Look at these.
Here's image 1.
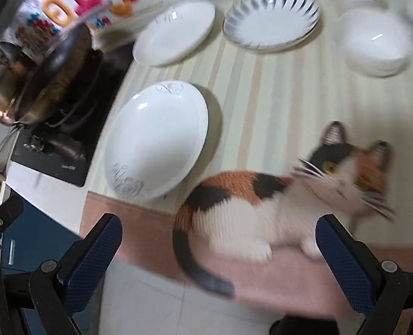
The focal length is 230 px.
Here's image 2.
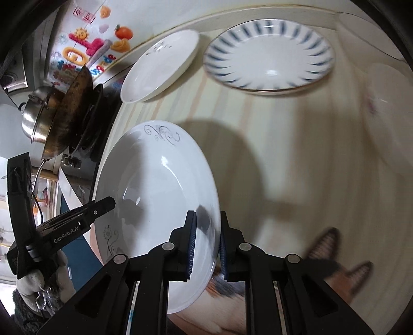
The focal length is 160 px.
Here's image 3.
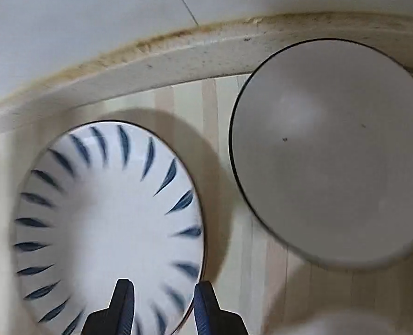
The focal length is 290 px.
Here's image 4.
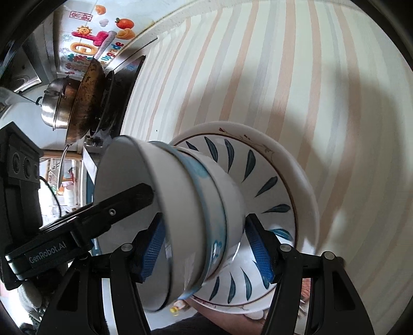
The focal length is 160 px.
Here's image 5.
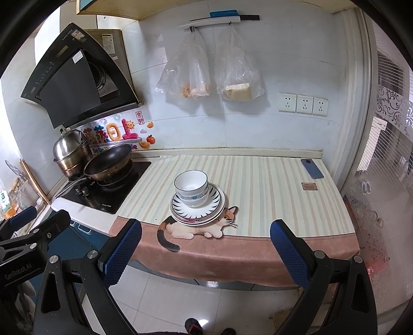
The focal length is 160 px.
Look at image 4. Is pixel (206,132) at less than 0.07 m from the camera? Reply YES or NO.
NO.
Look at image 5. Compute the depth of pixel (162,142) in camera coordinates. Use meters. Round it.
The depth is 0.91 m.
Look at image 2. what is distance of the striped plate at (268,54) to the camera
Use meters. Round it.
Around 0.17 m.
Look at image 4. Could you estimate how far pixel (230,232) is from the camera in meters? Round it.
Looks like 0.10 m.
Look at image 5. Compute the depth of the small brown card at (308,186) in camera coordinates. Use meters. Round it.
Estimated at 0.59 m.
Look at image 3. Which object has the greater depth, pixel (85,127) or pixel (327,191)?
Probably pixel (85,127).
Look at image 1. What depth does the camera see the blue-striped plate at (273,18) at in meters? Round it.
I'd say 0.37 m.
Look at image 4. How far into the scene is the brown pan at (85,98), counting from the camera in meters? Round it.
About 0.29 m from the camera.
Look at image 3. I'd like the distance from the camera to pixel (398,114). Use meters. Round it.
Roughly 0.17 m from the viewpoint.
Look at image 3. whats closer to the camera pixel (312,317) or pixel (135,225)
That's pixel (312,317).
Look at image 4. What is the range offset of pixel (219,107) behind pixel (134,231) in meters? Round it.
Estimated 0.05 m.
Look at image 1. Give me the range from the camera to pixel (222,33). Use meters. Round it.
The camera is 0.42 m from pixel (222,33).
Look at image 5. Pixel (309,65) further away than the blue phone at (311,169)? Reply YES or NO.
NO.
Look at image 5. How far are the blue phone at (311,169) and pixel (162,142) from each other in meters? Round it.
Just about 0.83 m.
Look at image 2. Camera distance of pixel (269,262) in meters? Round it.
Depth: 0.07 m.
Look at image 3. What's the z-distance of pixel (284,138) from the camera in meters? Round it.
I'd say 0.19 m.
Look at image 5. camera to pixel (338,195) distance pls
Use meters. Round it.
0.52 m or so.
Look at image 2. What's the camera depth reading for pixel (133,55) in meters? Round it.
About 0.35 m.
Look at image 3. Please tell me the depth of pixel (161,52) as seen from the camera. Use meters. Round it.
I'd estimate 0.19 m.
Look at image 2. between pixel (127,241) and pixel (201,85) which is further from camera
pixel (201,85)
